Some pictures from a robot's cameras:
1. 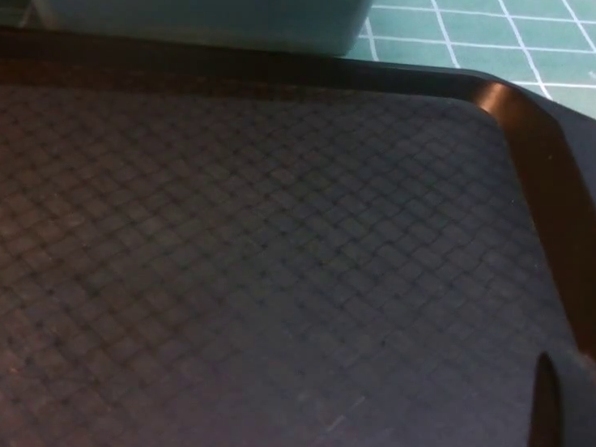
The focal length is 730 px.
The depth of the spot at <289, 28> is 39.2 cm.
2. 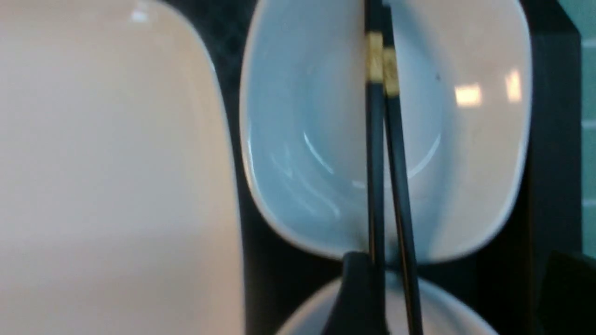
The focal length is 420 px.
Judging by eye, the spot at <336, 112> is 20.7 cm from the camera.
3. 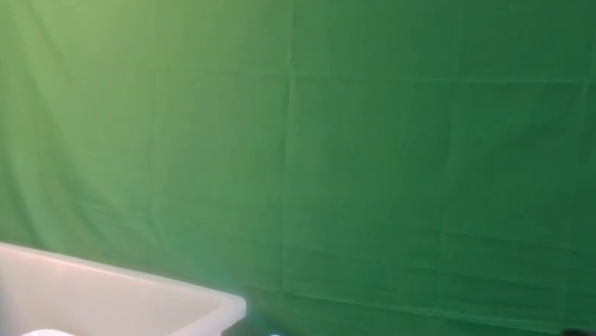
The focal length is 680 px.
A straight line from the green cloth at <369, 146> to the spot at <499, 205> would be 15.0 cm long.
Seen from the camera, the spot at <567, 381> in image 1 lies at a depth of 9.6 cm.
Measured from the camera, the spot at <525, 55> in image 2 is 18.7 cm away.
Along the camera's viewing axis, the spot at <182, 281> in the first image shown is 27.4 cm out.
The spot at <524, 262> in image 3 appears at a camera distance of 65.3 cm.
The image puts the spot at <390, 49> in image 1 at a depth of 42.1 cm.
